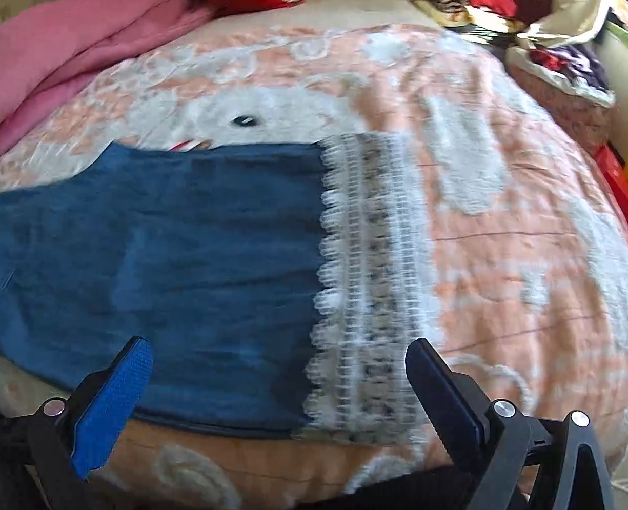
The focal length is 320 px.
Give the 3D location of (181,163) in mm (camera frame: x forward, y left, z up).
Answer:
(249, 113, 80)

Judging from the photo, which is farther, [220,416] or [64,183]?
[64,183]

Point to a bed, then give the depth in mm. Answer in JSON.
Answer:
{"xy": [512, 236], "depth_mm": 204}

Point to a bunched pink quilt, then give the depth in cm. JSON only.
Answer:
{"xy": [66, 56], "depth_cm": 43.5}

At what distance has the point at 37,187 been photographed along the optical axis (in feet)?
0.828

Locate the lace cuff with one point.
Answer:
(364, 287)

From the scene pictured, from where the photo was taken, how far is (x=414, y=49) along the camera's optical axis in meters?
0.450

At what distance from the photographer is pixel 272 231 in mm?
205

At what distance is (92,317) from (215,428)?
0.117 m

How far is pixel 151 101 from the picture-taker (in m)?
0.375

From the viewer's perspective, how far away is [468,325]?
0.172 m

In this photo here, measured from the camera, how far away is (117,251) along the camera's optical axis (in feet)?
0.667

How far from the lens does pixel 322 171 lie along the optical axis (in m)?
0.224

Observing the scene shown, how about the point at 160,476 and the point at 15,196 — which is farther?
the point at 15,196

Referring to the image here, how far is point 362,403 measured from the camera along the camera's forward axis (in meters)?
0.138

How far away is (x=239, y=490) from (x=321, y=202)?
7.75 inches

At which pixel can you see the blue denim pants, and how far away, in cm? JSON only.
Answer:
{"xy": [179, 251], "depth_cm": 20.3}

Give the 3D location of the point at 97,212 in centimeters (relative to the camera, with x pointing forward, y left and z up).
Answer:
(22.6, 18.7, 3.7)

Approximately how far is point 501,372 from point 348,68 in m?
0.412

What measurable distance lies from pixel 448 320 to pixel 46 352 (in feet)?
0.918
